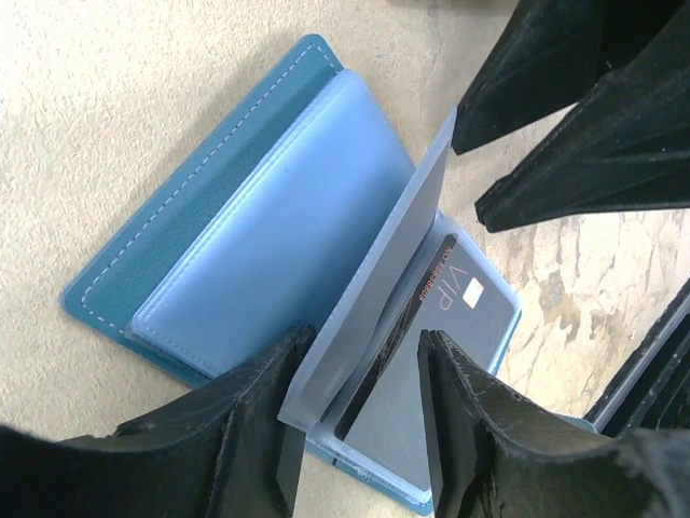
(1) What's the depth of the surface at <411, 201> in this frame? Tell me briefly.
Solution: Roughly 13.9 centimetres.
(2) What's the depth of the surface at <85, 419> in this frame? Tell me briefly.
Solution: Roughly 12.7 centimetres.
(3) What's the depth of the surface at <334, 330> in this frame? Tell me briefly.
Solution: Roughly 12.3 centimetres.
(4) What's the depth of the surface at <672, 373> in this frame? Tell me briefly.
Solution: Roughly 32.7 centimetres.
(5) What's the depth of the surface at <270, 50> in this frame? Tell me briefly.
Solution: Roughly 15.1 centimetres.
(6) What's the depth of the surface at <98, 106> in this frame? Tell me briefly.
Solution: Roughly 12.6 centimetres.
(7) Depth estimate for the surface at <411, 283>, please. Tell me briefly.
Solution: About 17.0 centimetres.
